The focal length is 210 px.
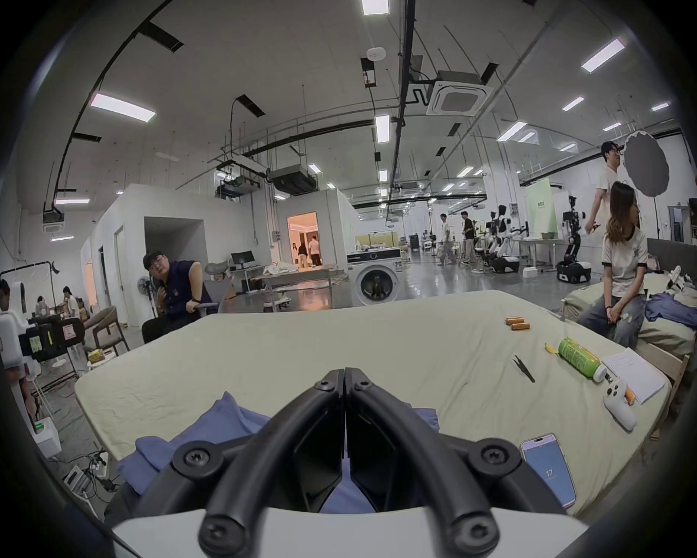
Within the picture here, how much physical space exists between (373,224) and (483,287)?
585.8 cm

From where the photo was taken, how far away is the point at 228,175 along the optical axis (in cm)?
558.8

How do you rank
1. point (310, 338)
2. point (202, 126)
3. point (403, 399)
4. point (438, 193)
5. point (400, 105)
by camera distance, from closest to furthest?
point (403, 399), point (310, 338), point (400, 105), point (202, 126), point (438, 193)

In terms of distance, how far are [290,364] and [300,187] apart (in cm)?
685.9

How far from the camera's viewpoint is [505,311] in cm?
74.3

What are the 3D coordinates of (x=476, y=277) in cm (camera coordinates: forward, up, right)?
(400.6, 2.8, 276.5)

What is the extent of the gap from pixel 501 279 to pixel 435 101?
139.35 inches

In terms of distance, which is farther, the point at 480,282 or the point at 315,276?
the point at 480,282

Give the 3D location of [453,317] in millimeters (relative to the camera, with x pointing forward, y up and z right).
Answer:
(813, -161, 446)

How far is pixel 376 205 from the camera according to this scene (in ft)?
27.144

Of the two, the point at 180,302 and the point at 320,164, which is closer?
the point at 180,302

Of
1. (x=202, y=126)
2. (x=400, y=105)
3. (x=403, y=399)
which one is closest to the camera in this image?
(x=403, y=399)

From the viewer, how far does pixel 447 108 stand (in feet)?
8.856

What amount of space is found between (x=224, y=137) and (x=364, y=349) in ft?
25.953

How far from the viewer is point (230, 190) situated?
5.695m

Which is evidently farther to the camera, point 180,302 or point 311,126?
point 311,126

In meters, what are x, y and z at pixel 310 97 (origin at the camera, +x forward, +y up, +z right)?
(4.335, 5.010, -1.039)

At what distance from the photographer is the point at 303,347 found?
29.57 inches

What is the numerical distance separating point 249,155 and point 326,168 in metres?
4.928

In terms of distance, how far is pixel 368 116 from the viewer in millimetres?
5356

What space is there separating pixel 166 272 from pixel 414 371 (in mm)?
1922

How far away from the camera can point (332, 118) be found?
5448mm

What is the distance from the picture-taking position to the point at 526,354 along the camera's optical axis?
1.388 ft
